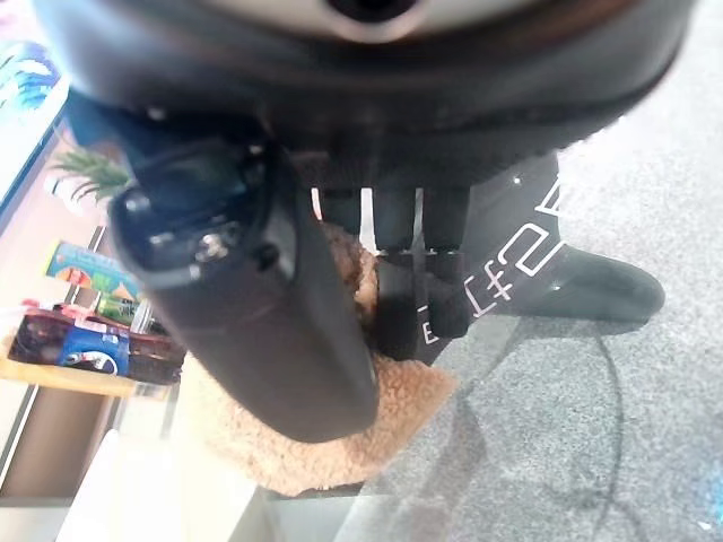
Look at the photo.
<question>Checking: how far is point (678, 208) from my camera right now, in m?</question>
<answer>0.402 m</answer>
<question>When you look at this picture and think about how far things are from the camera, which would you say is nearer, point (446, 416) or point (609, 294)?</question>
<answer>Point (609, 294)</answer>
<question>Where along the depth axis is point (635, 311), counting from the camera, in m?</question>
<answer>0.385 m</answer>
